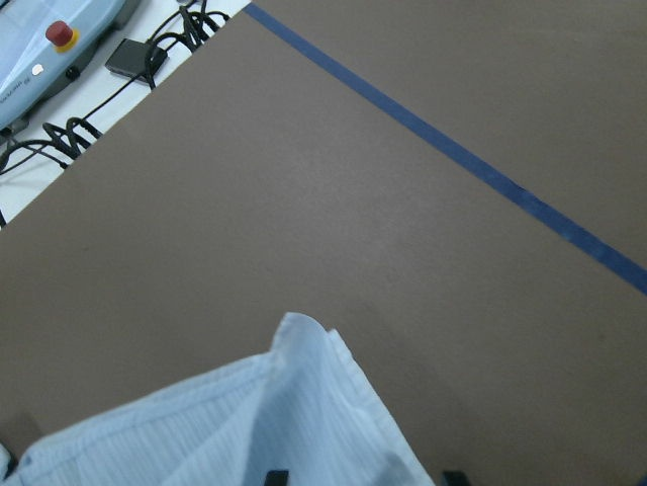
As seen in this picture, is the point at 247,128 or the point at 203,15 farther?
the point at 203,15

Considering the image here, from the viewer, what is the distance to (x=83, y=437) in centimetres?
27.3

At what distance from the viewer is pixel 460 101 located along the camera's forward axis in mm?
288

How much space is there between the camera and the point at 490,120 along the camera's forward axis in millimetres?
277

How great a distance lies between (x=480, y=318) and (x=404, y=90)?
15.5 cm

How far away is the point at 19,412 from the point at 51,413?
0.025m

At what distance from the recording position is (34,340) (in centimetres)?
31.4

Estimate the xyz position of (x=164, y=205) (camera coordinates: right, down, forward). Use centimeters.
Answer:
(-11.2, -2.5, 32.7)

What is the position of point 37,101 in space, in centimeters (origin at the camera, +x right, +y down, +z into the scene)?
(-36.2, -17.6, 58.7)

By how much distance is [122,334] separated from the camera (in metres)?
0.295

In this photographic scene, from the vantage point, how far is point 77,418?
28.1cm

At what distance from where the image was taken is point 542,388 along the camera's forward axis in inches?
8.47

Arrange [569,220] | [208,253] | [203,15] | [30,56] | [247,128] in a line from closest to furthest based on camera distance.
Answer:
[569,220], [208,253], [247,128], [203,15], [30,56]

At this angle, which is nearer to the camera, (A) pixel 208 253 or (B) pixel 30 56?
(A) pixel 208 253

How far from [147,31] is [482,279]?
0.532 m

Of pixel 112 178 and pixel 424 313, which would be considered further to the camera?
pixel 112 178

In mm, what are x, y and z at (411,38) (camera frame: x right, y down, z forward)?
(60, -138, 319)

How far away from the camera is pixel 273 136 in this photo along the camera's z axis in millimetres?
322

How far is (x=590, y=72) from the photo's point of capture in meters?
0.270

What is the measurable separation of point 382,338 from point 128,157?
24.0cm

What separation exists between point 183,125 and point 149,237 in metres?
0.092

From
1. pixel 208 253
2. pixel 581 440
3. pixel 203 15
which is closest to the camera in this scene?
pixel 581 440

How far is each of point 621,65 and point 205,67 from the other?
0.286 m
